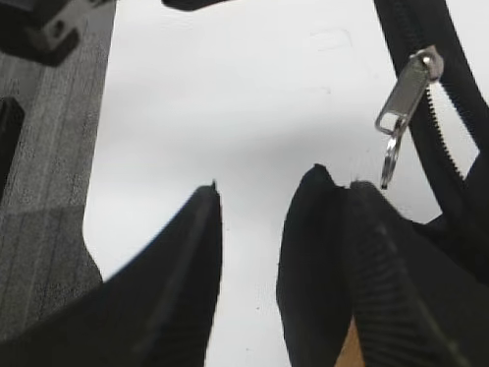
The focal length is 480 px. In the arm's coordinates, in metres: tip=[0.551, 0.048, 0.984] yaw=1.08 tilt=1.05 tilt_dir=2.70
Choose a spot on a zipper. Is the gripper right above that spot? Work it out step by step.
Zipper: pixel (405, 102)
Where the gripper would land: (306, 337)
Offset right in the picture: about 0.037 m
Offset up in the picture: about 0.038 m
Picture right, in the arm's axes = (cos(yaw), sin(yaw)) = (cos(1.08), sin(1.08)) = (0.471, 0.882)
Picture up, in the arm's axes = (-sin(yaw), cos(yaw)) = (-0.882, 0.471)
Move = offset right * picture right + offset up * picture up = 0.037 * (0.471, 0.882) + 0.038 * (-0.882, 0.471) = (-0.016, 0.051) m
Target = tip + move = (0.551, 0.048) + (-0.016, 0.051) = (0.535, 0.099) m
Length of the move = sqrt((-0.016)^2 + 0.051^2) = 0.053 m
Lined up (within 0.02 m)? 0.053 >= 0.02, so no
